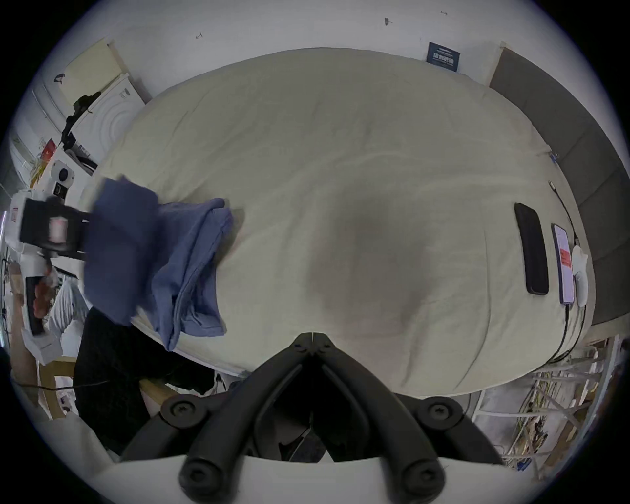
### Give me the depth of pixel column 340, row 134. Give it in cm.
23.8 centimetres.

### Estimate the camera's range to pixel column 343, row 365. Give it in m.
0.065 metres.

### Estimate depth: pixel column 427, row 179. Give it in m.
0.204 metres.

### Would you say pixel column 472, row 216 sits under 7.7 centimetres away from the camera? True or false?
False.

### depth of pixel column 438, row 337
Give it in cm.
15.0 centimetres.

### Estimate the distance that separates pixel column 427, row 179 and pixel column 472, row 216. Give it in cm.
7.9 centimetres.

